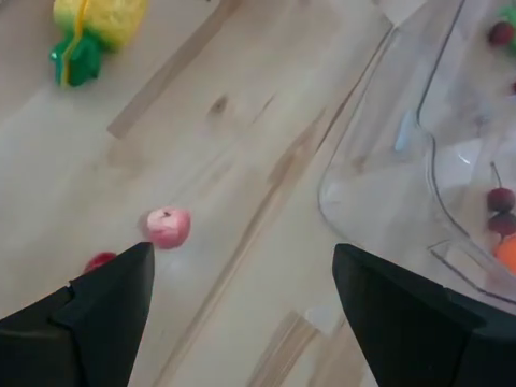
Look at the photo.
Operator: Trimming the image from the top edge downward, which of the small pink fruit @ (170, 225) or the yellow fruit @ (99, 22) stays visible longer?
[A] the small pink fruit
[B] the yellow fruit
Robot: [A] the small pink fruit
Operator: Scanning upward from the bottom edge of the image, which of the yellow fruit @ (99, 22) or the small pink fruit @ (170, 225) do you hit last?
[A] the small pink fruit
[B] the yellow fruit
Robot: [B] the yellow fruit
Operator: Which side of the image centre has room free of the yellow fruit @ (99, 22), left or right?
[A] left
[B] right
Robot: [B] right
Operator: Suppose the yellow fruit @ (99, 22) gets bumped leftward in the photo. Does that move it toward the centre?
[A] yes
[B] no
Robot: [B] no
